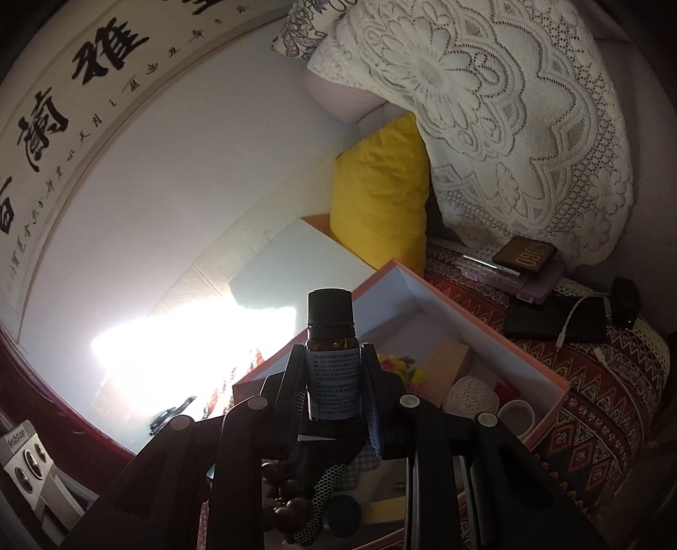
How far back from the lens is the spot at [193, 427], in cm? Number only. 6.4
Which is farther from the spot the photo was taken from, the spot at [116, 345] or the spot at [138, 127]? spot at [116, 345]
does the spot at [157, 456] sit further than 2 cm away from the lens
Answer yes or no. Yes.
For the spot at [261, 231] and the spot at [352, 357], whose distance to the camera is larger? spot at [261, 231]
Find the depth of the spot at [527, 138]. Use cm. Number only. 22.3
